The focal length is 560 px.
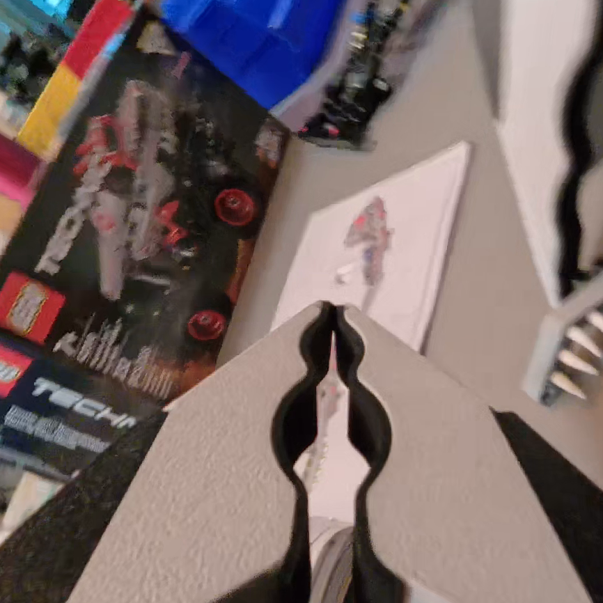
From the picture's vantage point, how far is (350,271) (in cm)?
31.3

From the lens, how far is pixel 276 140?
47.7cm

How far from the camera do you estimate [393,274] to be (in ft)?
0.924

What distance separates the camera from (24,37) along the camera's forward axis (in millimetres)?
2401

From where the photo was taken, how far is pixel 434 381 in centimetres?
10.3

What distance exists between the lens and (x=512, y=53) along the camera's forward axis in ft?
0.566

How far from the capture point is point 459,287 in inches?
9.53

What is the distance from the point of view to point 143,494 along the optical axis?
0.262 feet
